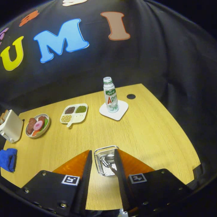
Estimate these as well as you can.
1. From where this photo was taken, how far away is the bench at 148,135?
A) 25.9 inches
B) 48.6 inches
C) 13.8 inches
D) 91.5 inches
C)
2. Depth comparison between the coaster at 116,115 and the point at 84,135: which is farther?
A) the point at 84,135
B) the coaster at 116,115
B)
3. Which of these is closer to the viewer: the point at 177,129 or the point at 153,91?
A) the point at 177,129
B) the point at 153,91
A)
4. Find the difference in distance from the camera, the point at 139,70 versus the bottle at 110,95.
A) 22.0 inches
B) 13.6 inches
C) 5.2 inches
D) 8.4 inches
D)
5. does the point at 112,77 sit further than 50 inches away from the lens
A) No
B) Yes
A)
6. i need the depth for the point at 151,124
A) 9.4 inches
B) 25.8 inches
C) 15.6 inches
C)
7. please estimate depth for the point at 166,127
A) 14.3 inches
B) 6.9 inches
A)
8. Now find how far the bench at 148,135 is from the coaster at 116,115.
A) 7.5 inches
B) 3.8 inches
A)
